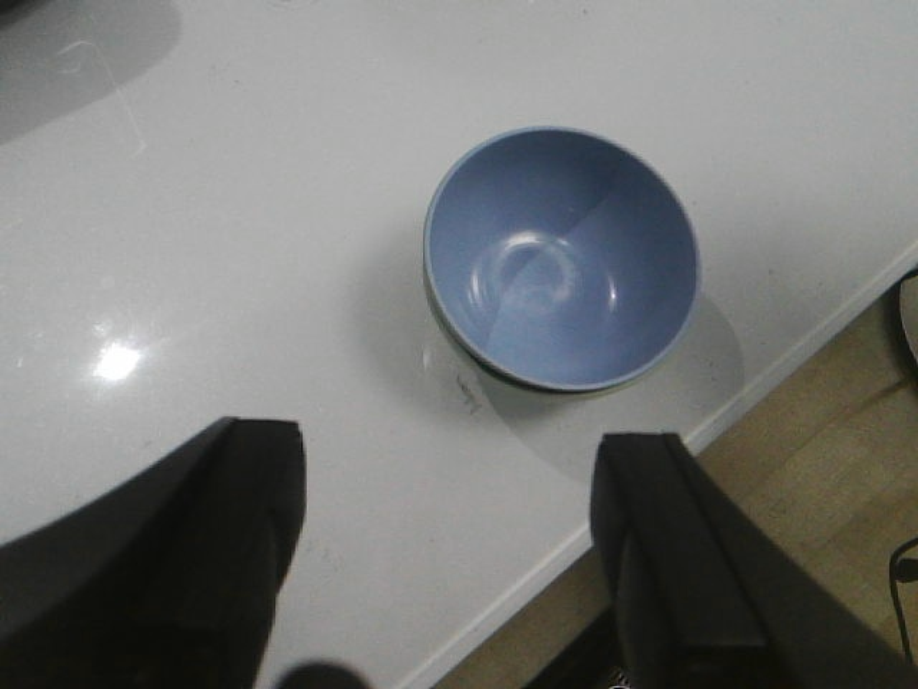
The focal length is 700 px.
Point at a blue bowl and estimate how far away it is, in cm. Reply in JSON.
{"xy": [562, 272], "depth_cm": 38.6}
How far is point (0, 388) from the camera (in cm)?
36.4
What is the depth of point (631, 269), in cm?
37.5
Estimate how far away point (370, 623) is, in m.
0.324
